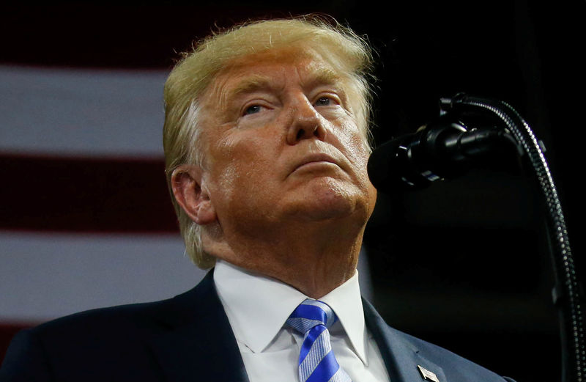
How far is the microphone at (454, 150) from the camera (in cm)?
297.4
